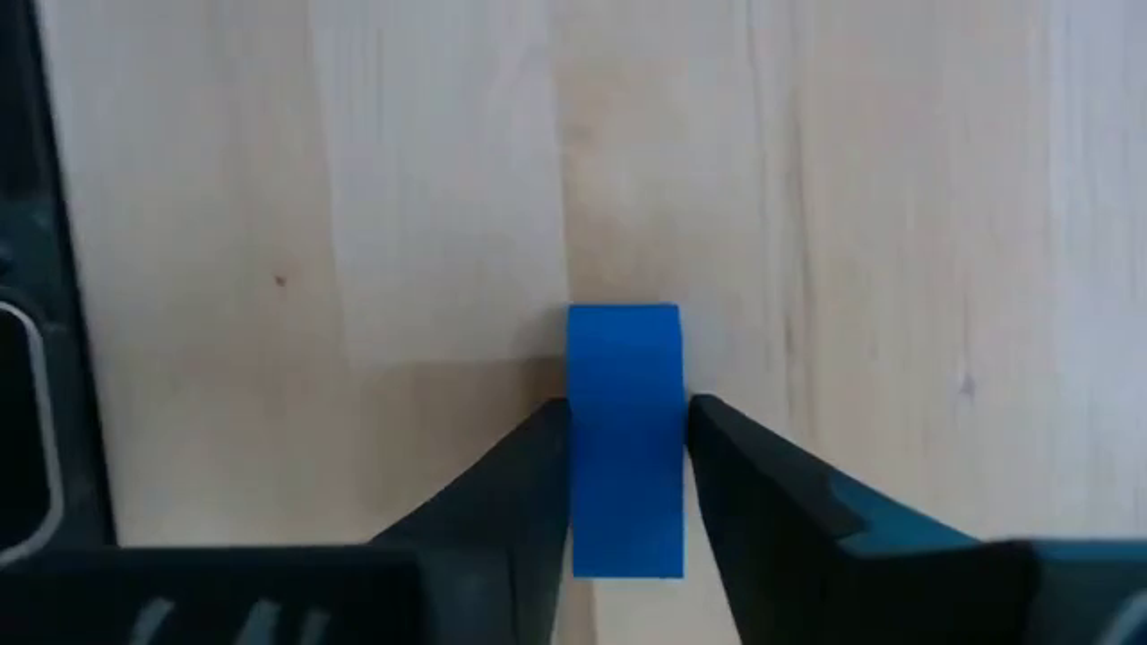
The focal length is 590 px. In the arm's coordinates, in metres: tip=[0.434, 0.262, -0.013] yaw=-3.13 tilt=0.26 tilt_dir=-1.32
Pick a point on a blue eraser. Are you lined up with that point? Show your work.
Blue eraser: at (626, 430)
Where the gripper would land: (640, 422)
Offset right in the image ≈ -0.003 m
Offset up in the image ≈ 0.004 m
Image right, in the arm's axes = (cos(yaw), sin(yaw)) = (cos(-3.13), sin(-3.13)) = (-1.000, -0.012)
Image up, in the arm's axes = (-sin(yaw), cos(yaw)) = (0.012, -1.000)
Move = offset right * image right + offset up * image up = -0.003 * (-1.000, -0.012) + 0.004 * (0.012, -1.000) = (0.003, -0.004) m
New position = tip + move = (0.434, 0.262) + (0.003, -0.004) = (0.437, 0.258) m
Length of the move = sqrt(0.003^2 + (-0.004)^2) = 0.005 m
Lined up (within 0.02 m)? 0.005 < 0.02, so yes
